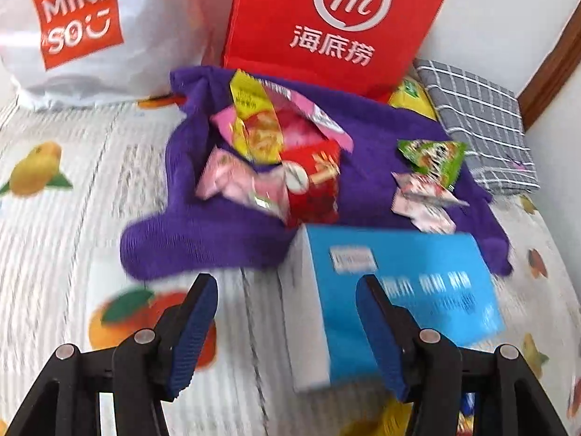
Q: If you crop this photo a little at a time from the top edge, which of the blue tissue pack or the yellow snack packet seen at <256, 131> gets cut off first?
A: The yellow snack packet
Q: If this photo were turned upside down, which would then appear higher in it: the blue tissue pack or the yellow snack packet seen at <256, 131>?
A: The blue tissue pack
Q: Approaching the blue tissue pack to sweep it apart from the red snack packet seen at <310, 169>: come at it from the right or left, in camera terms?
A: Left
Q: From the camera's view, to catch the blue tissue pack before it topples sideways into the yellow snack packet seen at <256, 131>, put the support on its left or right side?
A: Left
